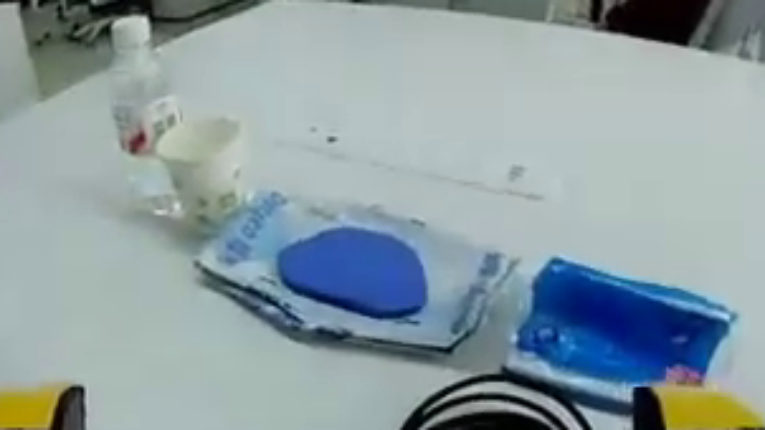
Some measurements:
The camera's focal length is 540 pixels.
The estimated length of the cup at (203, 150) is 9.1 cm.
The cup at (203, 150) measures 5.9 cm across.
